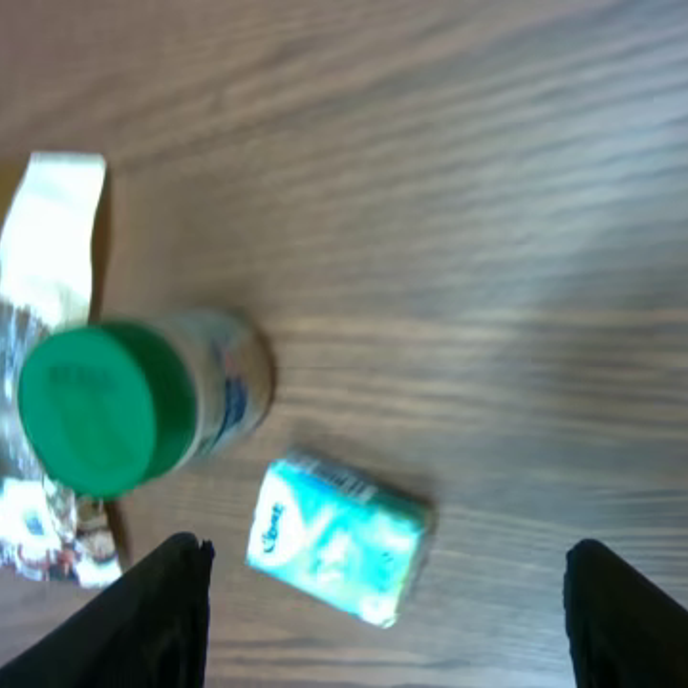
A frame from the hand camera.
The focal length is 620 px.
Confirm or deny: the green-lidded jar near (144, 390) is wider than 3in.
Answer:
No.
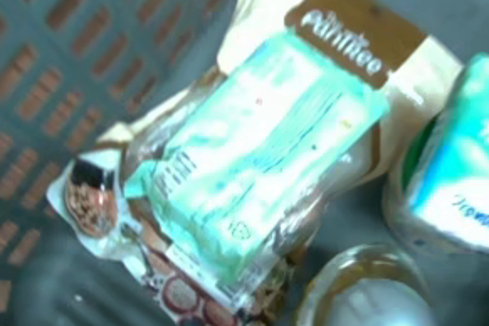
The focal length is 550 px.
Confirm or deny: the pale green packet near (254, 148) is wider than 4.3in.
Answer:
No.
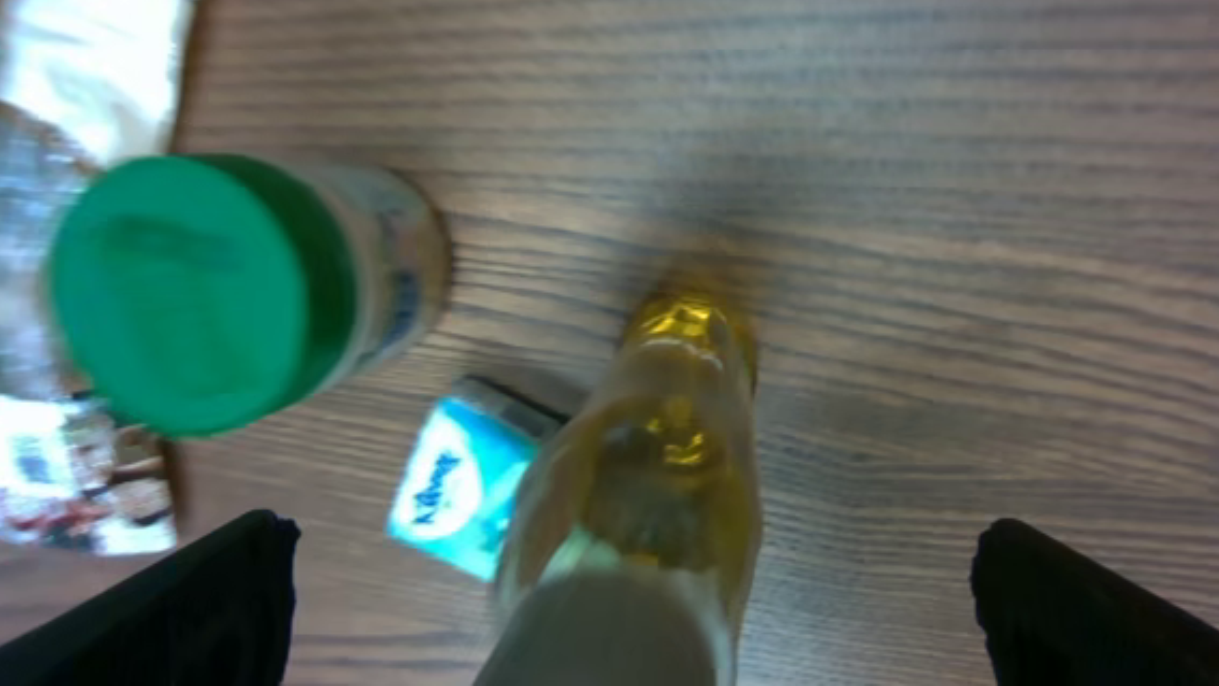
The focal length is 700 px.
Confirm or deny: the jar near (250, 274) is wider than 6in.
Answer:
No.
